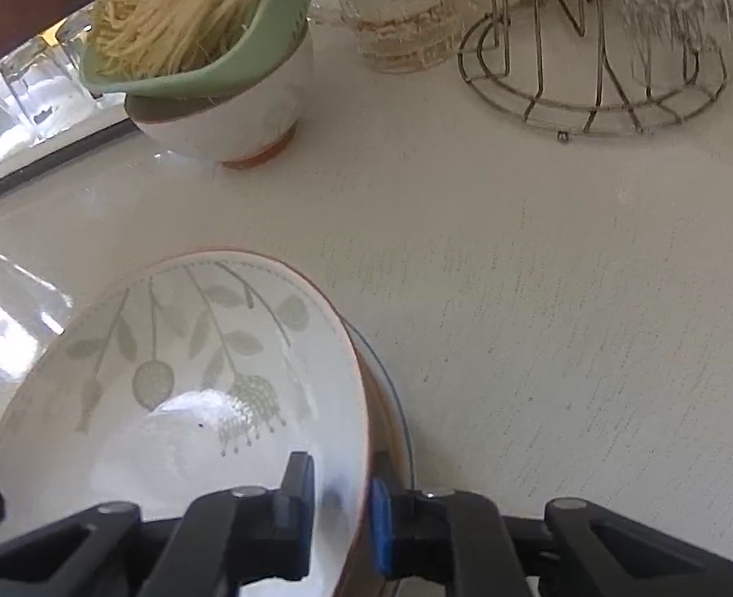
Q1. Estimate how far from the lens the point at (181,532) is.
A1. 79 mm

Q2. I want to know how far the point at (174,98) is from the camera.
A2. 291 mm

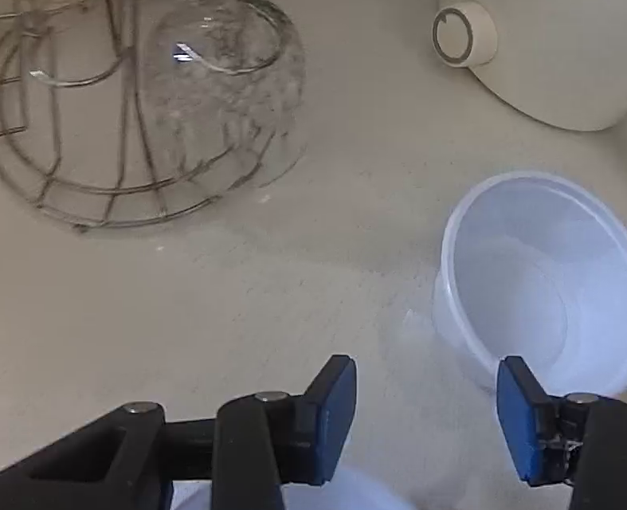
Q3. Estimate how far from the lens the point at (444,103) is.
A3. 349 mm

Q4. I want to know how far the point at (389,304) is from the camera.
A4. 287 mm

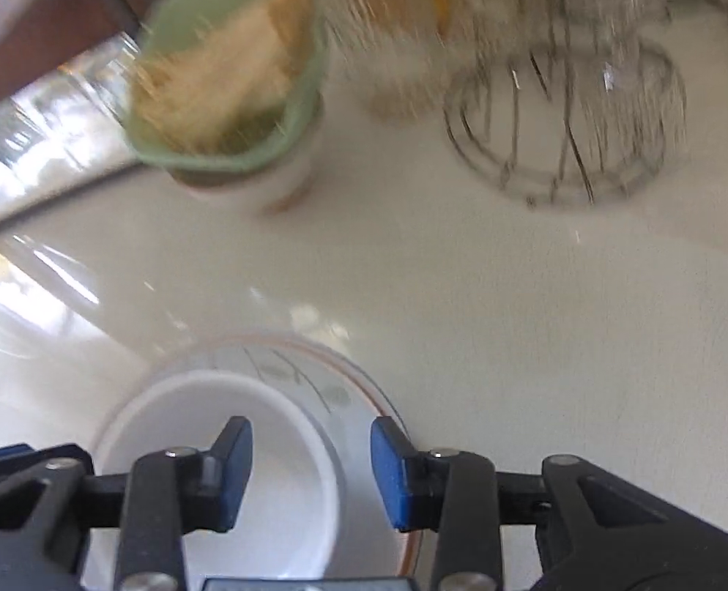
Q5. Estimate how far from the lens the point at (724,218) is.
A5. 307 mm

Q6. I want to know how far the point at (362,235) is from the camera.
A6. 365 mm

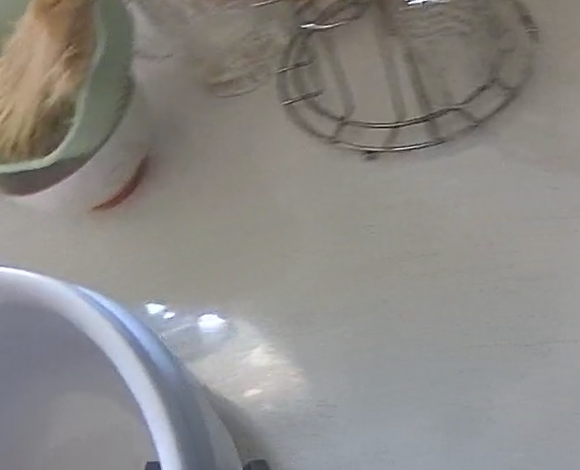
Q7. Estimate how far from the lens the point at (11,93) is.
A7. 363 mm

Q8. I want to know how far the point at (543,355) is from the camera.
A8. 282 mm

